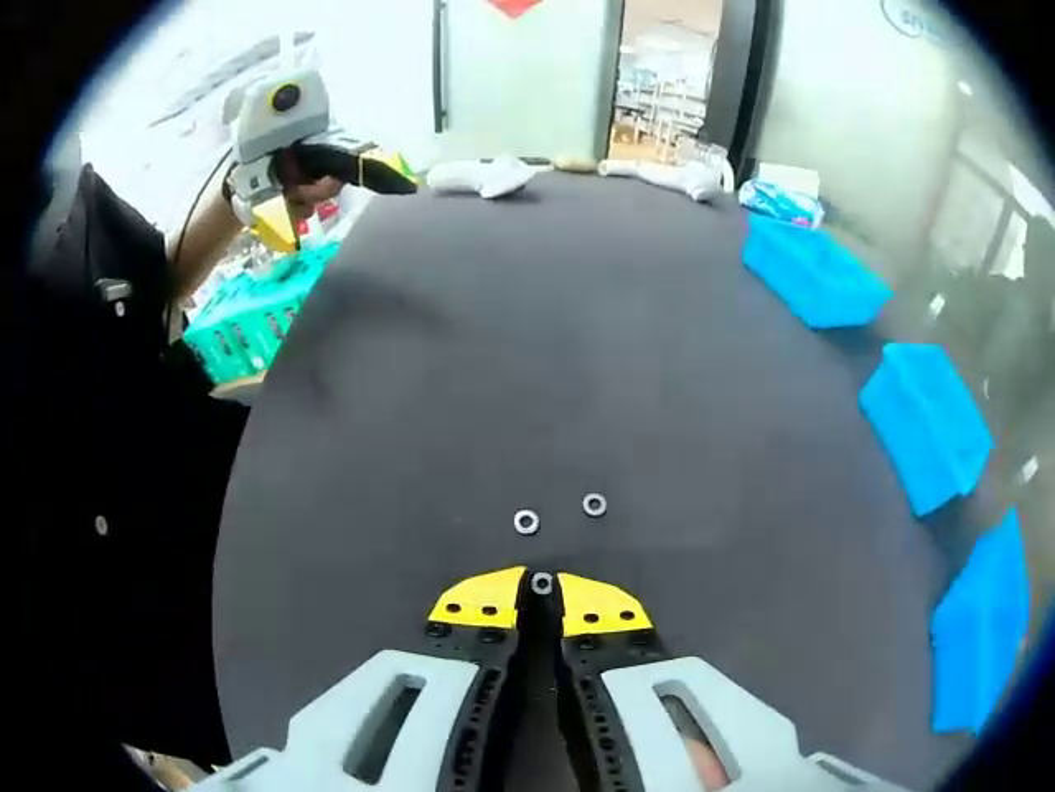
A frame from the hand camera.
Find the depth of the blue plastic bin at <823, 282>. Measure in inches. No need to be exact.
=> Around 8 inches.
